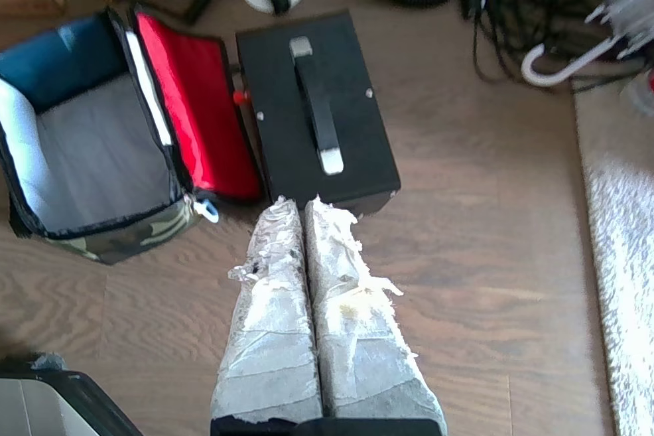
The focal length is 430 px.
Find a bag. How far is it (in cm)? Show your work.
Position in the image: (116, 135)
Opposite edges: (3, 172), (232, 94)
Span in pixels = √((232 - 3)² + (172 - 94)²) = 242 px
Real span ≈ 36.1 cm
Depth = focal length · real span / span in pixels = 430 · 36.1 / 242 = 64.1 cm
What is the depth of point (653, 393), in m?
0.61
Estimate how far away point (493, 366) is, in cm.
61.6
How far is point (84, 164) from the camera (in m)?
0.69
